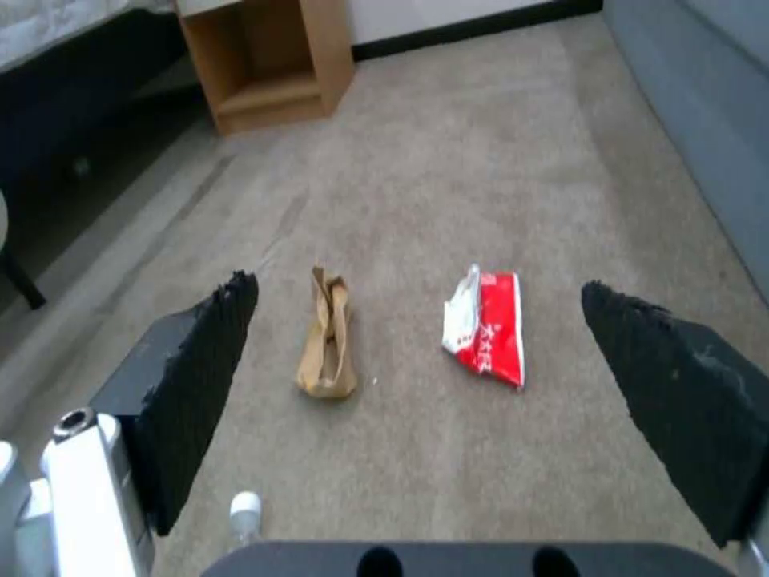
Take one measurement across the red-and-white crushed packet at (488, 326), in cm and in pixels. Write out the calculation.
Real span ≈ 10.3 cm
Edges: (444, 326), (521, 326)
Span in the image = 521 - 444 = 77 px
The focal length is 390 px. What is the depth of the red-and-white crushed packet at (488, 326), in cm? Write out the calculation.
Depth = focal length · real span / span in the image = 390 · 10.3 / 77 = 52.2 cm
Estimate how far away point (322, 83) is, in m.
1.15
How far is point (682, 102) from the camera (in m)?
0.66
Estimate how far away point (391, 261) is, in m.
0.69
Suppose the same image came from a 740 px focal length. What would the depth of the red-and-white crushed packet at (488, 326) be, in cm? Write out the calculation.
Depth = focal length · real span / span in the image = 740 · 10.3 / 77 = 99.0 cm
